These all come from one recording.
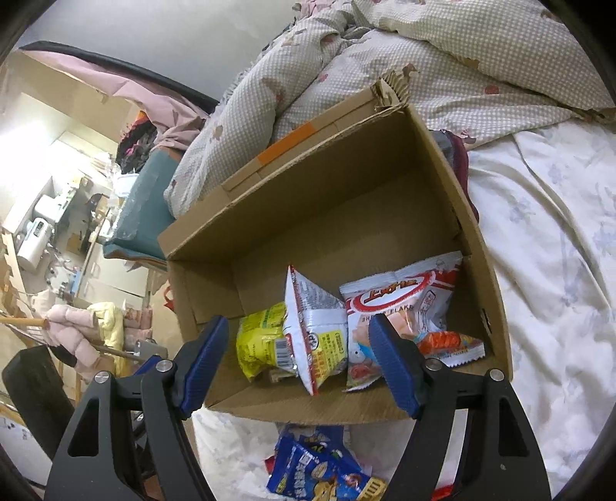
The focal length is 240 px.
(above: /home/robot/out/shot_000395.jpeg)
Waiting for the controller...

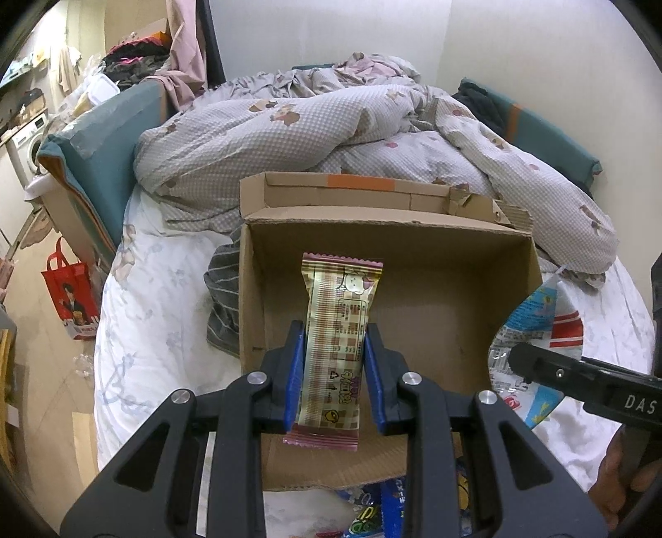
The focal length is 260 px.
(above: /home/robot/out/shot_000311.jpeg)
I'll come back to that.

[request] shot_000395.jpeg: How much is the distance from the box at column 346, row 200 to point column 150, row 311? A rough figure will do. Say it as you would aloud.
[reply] two thousand four hundred eighty-eight millimetres
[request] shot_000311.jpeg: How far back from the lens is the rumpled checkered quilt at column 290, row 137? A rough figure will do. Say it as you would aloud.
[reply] three hundred thirty-six millimetres
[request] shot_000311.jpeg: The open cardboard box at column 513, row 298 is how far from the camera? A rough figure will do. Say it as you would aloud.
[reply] two hundred thirty-nine millimetres
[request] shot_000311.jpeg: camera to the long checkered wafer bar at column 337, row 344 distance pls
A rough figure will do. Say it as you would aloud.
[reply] one hundred twelve millimetres
